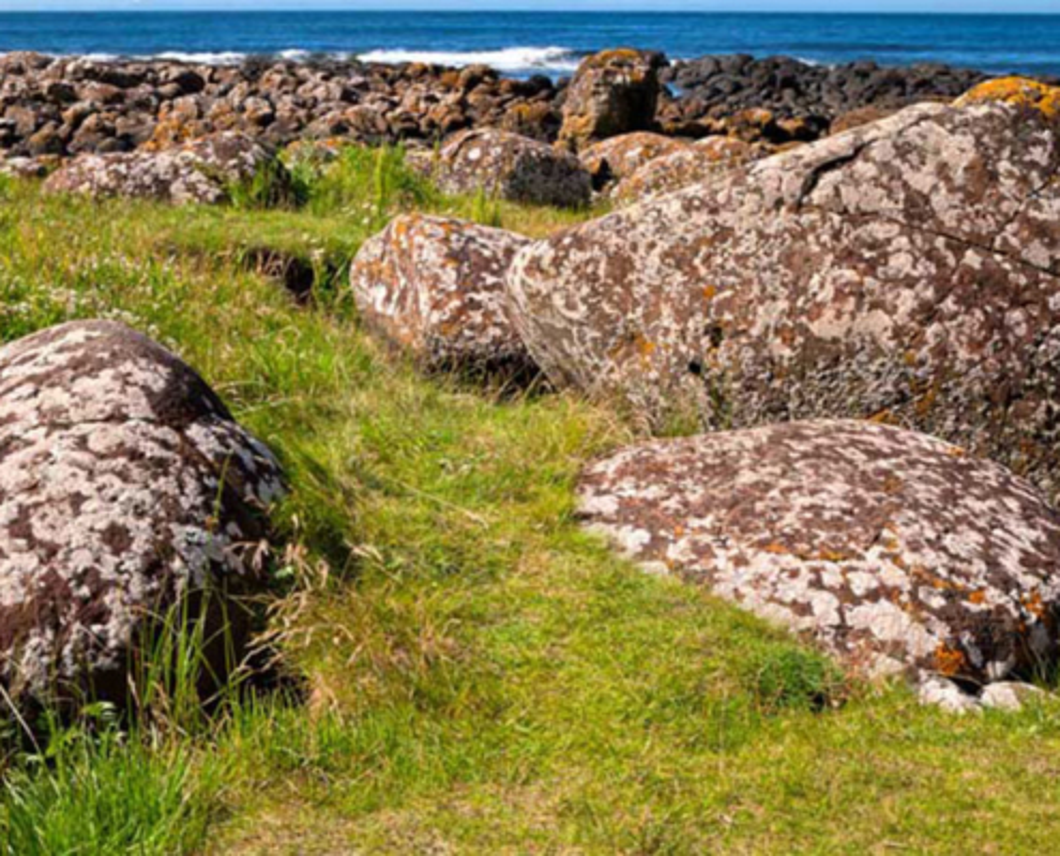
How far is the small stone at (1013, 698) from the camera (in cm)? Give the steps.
Endpoints: (979, 694), (1045, 698)
Actual size ≈ 26.2 cm
Size in the image = √((1045 − 979)² + (698 − 694)²) = 66 px
Focal length ≈ 1250 px
Depth = focal length × actual size / size in the image = 1250 × 26.2 / 66 = 496.2 cm
